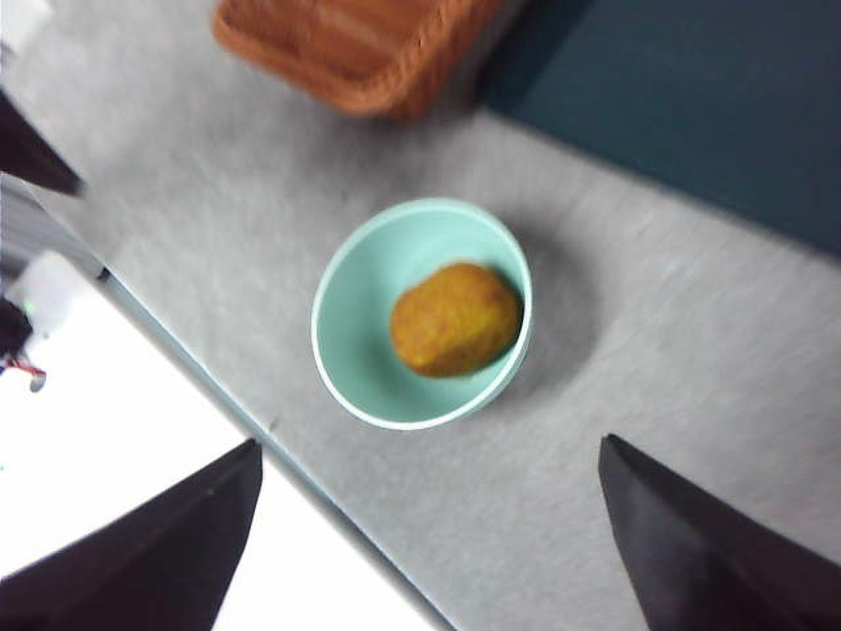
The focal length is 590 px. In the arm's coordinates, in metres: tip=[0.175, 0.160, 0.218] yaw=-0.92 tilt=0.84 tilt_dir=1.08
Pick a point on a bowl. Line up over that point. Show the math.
Bowl: at (422, 235)
Spot straight below the gripper: (596, 512)
Gap right in the picture ≈ -0.074 m
Gap up in the picture ≈ 0.143 m
Picture right, in the arm's axes = (cos(yaw), sin(yaw)) = (cos(-0.92), sin(-0.92)) = (0.606, -0.796)
Picture up, in the arm's axes = (-sin(yaw), cos(yaw)) = (0.796, 0.606)
Move = gap right × picture right + gap up × picture up = -0.074 × (0.606, -0.796) + 0.143 × (0.796, 0.606) = (0.069, 0.146) m
Goal = tip + move = (0.175, 0.160) + (0.069, 0.146) = (0.244, 0.306) m
Distance to move = √(0.069² + 0.146²) = 0.161 m
Lined up already (within 0.02 m)? 0.161 ≥ 0.02, so no
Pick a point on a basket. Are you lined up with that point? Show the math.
Basket: at (375, 58)
Spot straight below the gripper: (596, 512)
Gap right in the picture ≈ -0.123 m
Gap up in the picture ≈ 0.305 m
Picture right, in the arm's axes = (cos(yaw), sin(yaw)) = (cos(-0.92), sin(-0.92)) = (0.606, -0.796)
Picture up, in the arm's axes = (-sin(yaw), cos(yaw)) = (0.796, 0.606)
Move = gap right × picture right + gap up × picture up = -0.123 × (0.606, -0.796) + 0.305 × (0.796, 0.606) = (0.168, 0.283) m
Goal = tip + move = (0.175, 0.160) + (0.168, 0.283) = (0.343, 0.443) m
Distance to move = √(0.168² + 0.283²) = 0.329 m
Lined up (within 0.02 m)? 0.329 ≥ 0.02, so no
